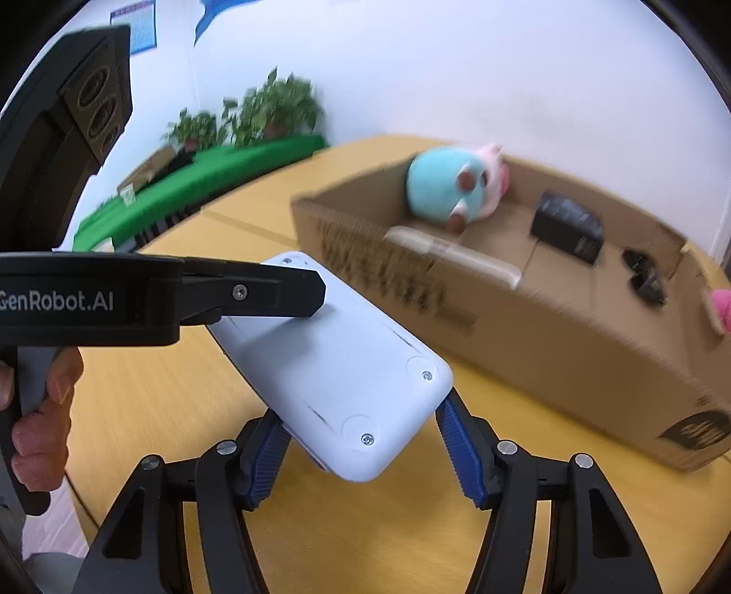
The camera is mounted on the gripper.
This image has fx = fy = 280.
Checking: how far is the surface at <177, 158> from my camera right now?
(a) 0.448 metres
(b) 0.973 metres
(b) 0.973 metres
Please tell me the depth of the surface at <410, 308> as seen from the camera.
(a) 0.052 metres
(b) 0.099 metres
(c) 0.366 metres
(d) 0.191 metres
(d) 0.191 metres
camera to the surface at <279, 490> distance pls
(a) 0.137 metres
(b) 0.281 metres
(a) 0.137 metres
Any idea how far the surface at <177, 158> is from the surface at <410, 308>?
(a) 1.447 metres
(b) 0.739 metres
(a) 1.447 metres
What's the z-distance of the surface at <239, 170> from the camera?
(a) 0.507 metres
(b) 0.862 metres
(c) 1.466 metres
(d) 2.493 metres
(b) 0.862 metres
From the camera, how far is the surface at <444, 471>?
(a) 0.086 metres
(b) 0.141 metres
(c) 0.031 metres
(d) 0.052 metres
(b) 0.141 metres
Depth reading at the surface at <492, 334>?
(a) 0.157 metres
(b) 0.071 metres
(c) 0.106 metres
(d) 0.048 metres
(a) 0.157 metres
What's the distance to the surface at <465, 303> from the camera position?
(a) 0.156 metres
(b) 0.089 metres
(a) 0.156 metres
